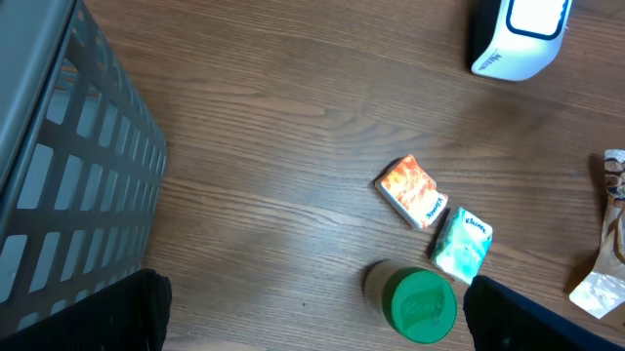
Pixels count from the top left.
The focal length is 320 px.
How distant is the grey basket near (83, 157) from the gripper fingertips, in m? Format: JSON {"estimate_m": 0.138}
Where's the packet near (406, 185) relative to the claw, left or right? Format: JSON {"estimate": "right"}
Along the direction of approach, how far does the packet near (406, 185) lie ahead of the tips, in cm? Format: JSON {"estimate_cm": 25.2}
